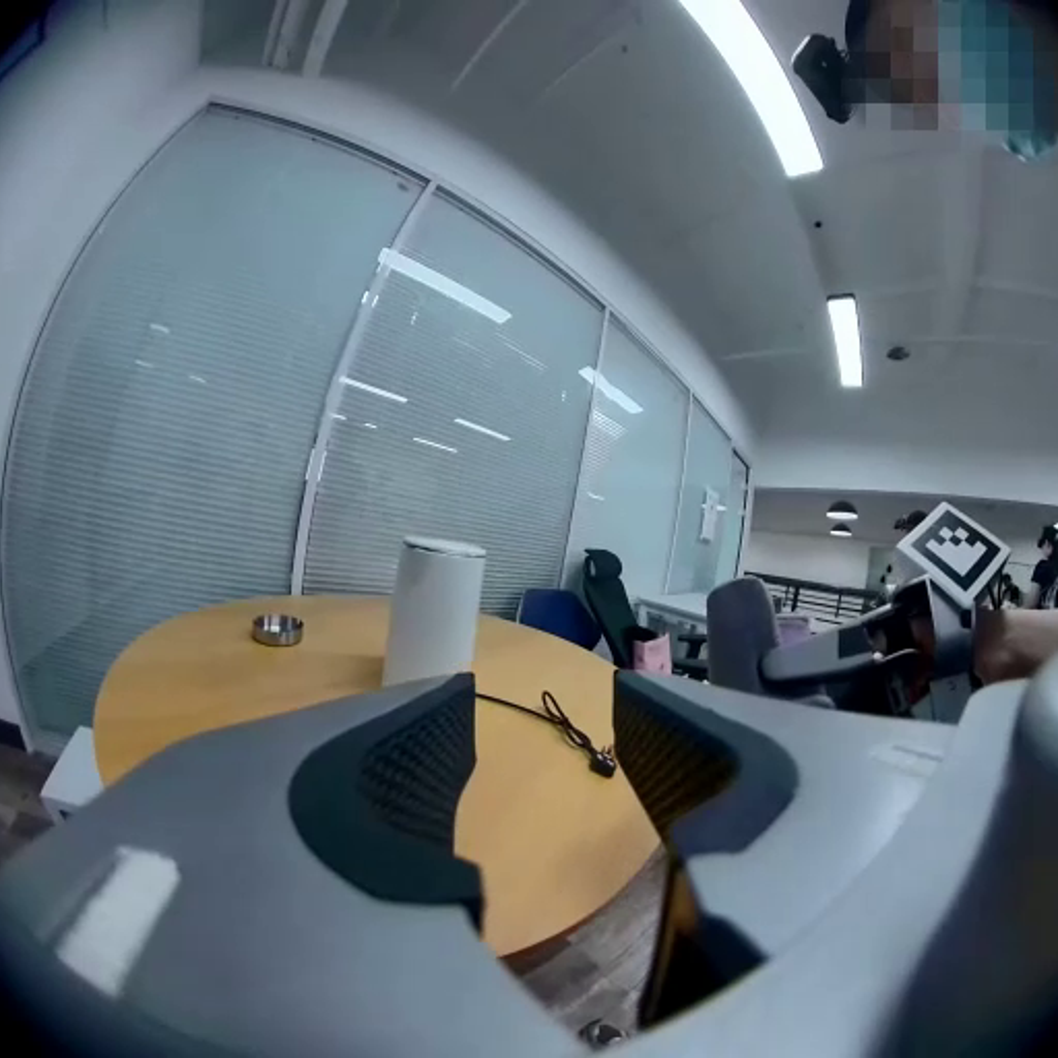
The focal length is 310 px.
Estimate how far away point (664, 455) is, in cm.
211.1
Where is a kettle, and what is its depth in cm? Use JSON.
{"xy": [434, 606], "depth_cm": 41.1}
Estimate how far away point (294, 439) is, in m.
0.729
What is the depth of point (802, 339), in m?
2.558
